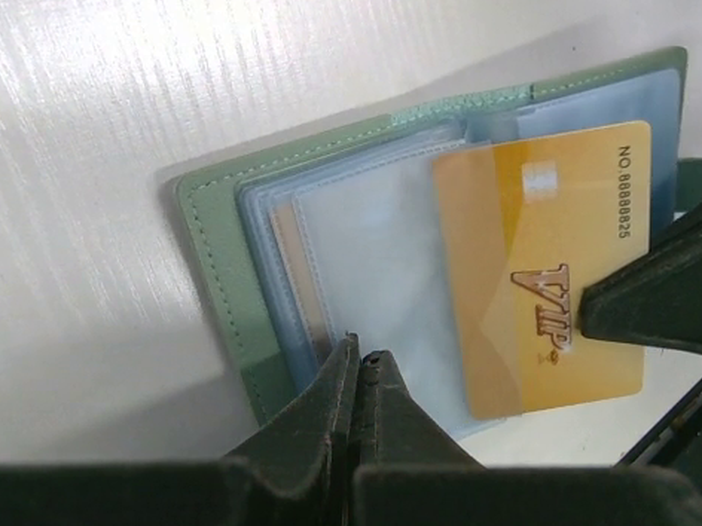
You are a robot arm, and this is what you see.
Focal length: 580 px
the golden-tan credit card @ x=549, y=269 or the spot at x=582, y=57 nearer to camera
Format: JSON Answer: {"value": "golden-tan credit card @ x=549, y=269"}
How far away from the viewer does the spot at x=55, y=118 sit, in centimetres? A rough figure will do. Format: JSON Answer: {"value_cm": 12}
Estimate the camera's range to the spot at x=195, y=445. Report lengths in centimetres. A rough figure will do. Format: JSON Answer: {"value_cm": 14}
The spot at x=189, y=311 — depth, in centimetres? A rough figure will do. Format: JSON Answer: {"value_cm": 14}
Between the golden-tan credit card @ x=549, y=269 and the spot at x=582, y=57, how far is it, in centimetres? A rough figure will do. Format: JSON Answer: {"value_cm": 10}
